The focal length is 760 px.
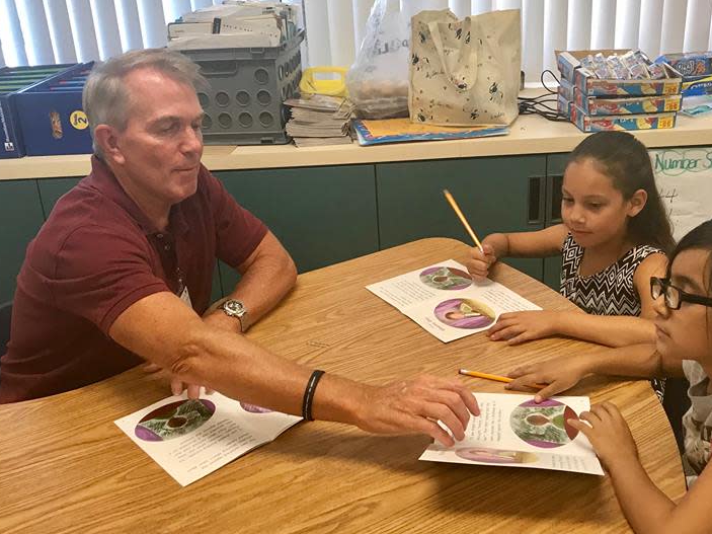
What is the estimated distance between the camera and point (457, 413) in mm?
1057

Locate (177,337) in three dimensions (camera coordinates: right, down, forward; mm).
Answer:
(-280, 111, 1199)

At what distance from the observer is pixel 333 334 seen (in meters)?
1.42

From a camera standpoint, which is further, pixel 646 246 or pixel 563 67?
pixel 563 67

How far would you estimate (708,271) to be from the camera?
1.01m

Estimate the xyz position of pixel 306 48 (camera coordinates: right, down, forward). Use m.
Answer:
(-0.18, -0.79, 2.72)

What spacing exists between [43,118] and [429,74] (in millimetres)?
1167

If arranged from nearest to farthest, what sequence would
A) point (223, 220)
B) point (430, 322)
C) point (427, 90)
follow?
point (430, 322) → point (223, 220) → point (427, 90)

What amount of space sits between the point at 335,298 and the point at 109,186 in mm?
491

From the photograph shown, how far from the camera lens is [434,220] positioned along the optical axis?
234 cm

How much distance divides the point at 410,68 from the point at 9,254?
1.36 m

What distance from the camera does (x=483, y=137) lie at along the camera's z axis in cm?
223

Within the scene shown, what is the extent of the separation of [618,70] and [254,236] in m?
1.24

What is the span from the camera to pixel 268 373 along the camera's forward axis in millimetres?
1164

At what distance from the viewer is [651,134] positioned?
7.15ft

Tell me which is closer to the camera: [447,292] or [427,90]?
[447,292]

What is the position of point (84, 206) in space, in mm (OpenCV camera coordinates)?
(-493, -111, 1385)

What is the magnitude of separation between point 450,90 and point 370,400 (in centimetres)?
137

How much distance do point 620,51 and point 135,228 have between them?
1805mm

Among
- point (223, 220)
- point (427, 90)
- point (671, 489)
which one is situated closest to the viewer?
point (671, 489)

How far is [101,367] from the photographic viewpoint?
151 centimetres

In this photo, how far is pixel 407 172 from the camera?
2.26 metres

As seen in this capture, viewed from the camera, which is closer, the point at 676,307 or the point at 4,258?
the point at 676,307
